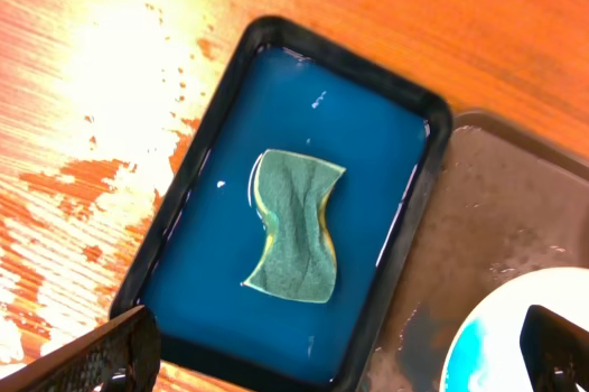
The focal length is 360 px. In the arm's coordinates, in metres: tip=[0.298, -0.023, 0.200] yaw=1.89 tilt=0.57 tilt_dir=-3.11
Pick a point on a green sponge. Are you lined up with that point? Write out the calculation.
Green sponge: at (293, 178)
Going straight down, the gripper lands at: (295, 260)
Gap right in the picture ≈ -0.002 m
Gap up in the picture ≈ 0.063 m
Picture right, in the arm's axes = (cos(yaw), sin(yaw)) = (cos(1.89), sin(1.89)) = (-0.314, 0.949)
Picture up, in the arm's axes = (-sin(yaw), cos(yaw)) = (-0.949, -0.314)
Move = gap right × picture right + gap up × picture up = -0.002 × (-0.314, 0.949) + 0.063 × (-0.949, -0.314) = (-0.059, -0.022) m
Goal = tip + move = (0.298, -0.023) + (-0.059, -0.022) = (0.239, -0.045) m
Distance to move = √((-0.059)² + (-0.022)²) = 0.063 m
Lined up (within 0.02 m)? 0.063 ≥ 0.02, so no
